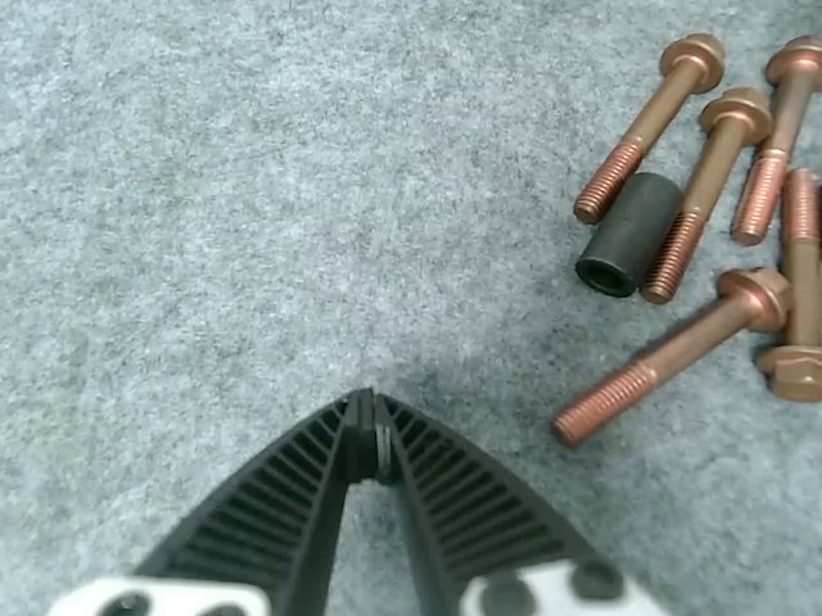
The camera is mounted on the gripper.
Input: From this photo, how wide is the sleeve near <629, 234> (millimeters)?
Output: 18 millimeters
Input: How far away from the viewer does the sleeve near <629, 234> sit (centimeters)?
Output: 16.1 centimeters
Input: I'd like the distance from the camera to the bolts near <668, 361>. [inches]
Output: 6.1 inches
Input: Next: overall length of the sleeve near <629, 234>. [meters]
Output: 0.037 meters
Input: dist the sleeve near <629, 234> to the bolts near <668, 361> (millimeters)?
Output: 36 millimeters
